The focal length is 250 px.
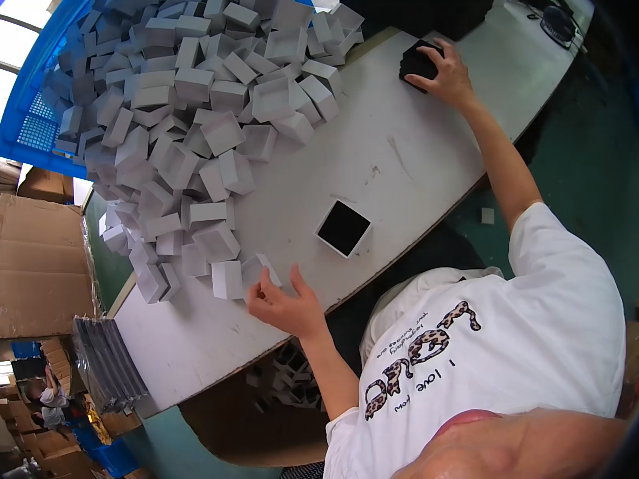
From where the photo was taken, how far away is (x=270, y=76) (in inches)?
16.55

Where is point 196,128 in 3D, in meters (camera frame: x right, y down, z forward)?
(-0.276, -0.254, 0.469)

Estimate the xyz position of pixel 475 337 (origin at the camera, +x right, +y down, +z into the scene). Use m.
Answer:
(0.167, 0.102, 0.207)

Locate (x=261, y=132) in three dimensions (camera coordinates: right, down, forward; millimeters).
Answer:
(-136, -257, 541)

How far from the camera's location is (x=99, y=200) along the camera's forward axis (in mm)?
778

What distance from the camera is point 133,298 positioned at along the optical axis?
0.614 m

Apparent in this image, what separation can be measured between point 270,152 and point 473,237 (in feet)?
3.551

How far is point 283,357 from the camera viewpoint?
3.780ft

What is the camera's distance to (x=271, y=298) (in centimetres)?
37.9

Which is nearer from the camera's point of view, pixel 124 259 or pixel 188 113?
pixel 188 113

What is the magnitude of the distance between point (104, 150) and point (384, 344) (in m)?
0.753

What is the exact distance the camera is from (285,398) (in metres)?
1.136

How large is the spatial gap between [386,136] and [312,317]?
0.372 metres

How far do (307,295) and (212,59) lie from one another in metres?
0.511

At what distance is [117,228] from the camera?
595 mm

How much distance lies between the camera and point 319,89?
0.415 metres

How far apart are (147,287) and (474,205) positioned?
4.451ft

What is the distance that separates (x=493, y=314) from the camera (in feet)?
0.687

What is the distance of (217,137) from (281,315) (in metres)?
0.379
